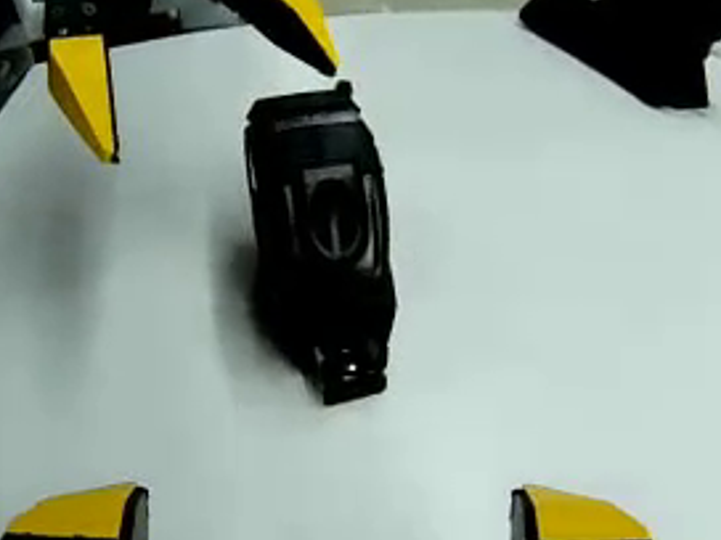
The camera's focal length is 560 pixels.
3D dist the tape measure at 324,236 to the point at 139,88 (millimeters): 330
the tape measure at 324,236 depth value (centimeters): 18.5
